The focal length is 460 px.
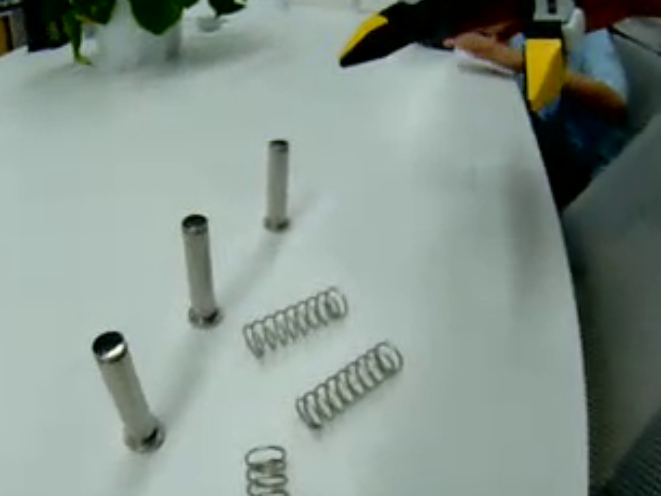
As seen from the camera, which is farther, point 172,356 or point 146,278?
point 146,278

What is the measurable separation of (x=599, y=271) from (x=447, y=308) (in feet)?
0.466

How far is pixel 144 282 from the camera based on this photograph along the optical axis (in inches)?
9.52

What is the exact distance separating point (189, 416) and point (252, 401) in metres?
0.028

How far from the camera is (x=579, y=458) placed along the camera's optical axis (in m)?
0.180

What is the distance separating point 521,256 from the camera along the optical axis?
0.305 meters

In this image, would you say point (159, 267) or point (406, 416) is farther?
point (159, 267)

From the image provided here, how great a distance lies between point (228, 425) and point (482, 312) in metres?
0.154

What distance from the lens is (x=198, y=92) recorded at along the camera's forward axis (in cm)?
52.0

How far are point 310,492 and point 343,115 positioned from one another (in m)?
0.400

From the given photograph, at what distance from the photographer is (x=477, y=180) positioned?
39.0 centimetres

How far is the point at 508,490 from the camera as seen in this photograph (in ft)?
0.539

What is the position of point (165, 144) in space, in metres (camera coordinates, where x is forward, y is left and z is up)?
(0.393, 0.145, 0.100)

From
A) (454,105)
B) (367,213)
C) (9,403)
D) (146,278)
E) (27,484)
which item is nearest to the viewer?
(27,484)

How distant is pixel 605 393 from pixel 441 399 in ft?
0.402

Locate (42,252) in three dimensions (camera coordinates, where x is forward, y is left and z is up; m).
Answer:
(0.258, 0.186, 0.005)

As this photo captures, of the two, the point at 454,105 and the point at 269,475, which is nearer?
the point at 269,475

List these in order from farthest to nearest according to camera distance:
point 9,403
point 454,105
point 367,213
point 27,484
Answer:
point 454,105
point 367,213
point 9,403
point 27,484

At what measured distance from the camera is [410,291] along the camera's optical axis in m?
0.258

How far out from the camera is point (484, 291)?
0.877 feet

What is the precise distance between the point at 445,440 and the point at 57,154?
1.326 ft

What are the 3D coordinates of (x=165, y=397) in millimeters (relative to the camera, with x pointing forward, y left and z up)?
(183, 72, -64)

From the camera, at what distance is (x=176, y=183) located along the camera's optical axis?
1.096 ft
